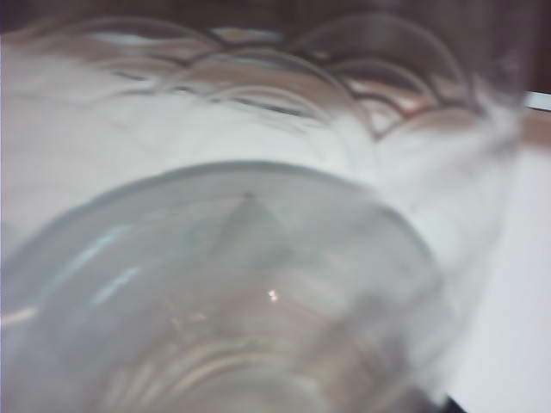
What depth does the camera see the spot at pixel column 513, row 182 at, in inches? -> Around 12.6 in
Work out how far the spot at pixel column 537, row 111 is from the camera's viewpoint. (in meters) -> Around 0.441 m
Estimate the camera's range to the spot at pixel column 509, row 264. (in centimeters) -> Around 24.2 cm
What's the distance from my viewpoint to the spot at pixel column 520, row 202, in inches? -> Around 11.7 in
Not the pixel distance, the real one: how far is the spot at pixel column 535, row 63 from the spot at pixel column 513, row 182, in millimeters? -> Around 178 mm
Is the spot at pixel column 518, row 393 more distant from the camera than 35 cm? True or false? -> False
